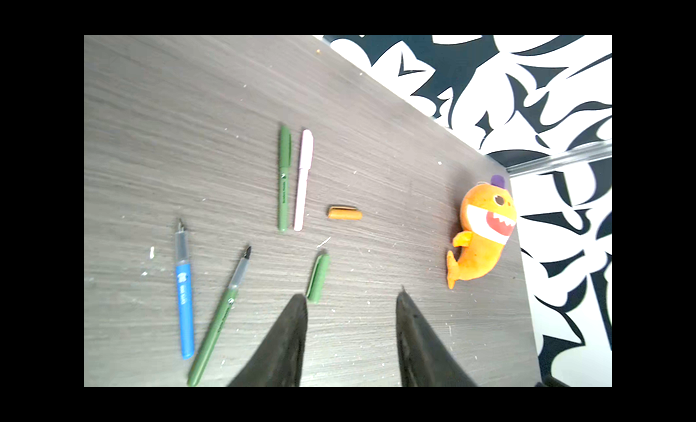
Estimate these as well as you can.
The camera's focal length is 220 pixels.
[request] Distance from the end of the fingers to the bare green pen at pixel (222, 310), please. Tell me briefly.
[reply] About 8.0 inches from the bare green pen at pixel (222, 310).
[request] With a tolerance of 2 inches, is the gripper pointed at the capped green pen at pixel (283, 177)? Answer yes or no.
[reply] No
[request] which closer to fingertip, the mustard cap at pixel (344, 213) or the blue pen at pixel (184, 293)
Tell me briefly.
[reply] the blue pen
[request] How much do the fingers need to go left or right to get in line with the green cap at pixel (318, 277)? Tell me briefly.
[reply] Should be 1.5 inches left.
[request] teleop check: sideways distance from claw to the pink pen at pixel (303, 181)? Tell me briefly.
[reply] It's 2.4 inches left.
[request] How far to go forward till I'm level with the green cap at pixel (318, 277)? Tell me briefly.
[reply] Something like 5.8 inches.
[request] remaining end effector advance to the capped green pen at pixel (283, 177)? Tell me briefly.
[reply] About 8.3 inches.
